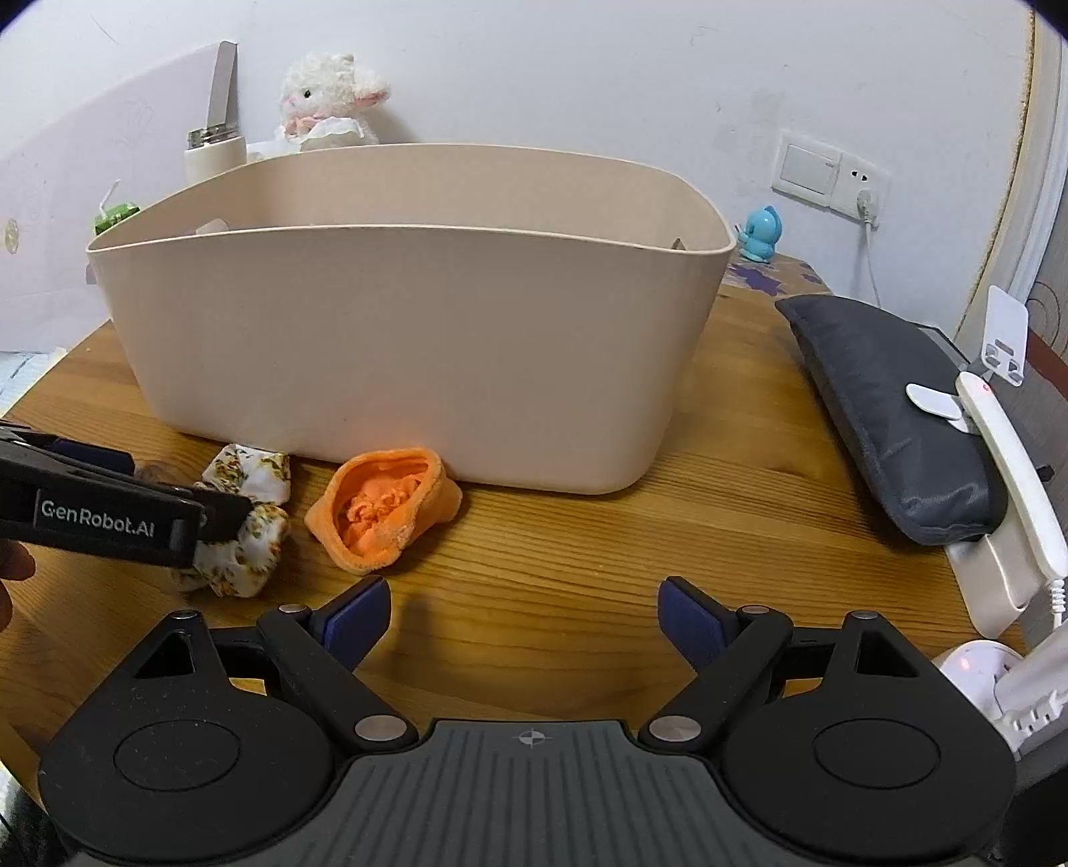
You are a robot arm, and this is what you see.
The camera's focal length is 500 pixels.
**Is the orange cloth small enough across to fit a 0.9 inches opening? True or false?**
False

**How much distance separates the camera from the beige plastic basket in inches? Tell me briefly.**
In this image, the depth of the beige plastic basket is roughly 5.8 inches.

